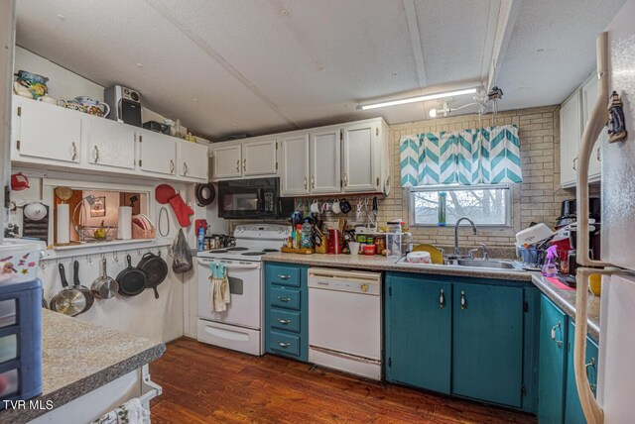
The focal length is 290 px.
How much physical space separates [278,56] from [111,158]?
162 centimetres

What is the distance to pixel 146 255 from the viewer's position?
2.95 m

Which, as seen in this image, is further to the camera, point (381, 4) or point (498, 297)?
point (498, 297)

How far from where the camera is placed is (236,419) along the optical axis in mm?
1938

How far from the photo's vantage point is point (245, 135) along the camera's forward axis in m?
3.51

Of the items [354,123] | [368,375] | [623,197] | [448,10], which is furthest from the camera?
[354,123]

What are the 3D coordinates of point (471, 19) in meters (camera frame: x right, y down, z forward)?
(0.87, -1.08, 1.64)

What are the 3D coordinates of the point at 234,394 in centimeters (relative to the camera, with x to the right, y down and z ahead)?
(-63, 138, 220)

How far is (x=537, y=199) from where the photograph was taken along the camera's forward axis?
255 cm

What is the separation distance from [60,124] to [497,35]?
2.95 meters

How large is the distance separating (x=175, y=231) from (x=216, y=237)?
46 cm

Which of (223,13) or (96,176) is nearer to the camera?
(223,13)

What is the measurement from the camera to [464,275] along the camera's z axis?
2.04 meters

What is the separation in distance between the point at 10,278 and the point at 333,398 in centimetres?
210

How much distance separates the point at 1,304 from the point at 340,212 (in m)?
2.69

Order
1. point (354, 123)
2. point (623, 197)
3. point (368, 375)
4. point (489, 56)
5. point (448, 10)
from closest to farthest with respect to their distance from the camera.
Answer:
point (623, 197), point (448, 10), point (489, 56), point (368, 375), point (354, 123)

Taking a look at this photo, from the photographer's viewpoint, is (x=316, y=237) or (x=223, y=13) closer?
(x=223, y=13)

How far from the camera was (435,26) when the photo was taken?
1.71 meters

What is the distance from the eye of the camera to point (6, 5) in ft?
2.29

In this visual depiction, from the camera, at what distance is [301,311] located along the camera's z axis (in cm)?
264

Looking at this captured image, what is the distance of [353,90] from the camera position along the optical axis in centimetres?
247

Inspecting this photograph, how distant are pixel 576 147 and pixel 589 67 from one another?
52 cm

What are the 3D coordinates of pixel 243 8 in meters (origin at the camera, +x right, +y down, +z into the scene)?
(-0.43, -1.18, 1.69)
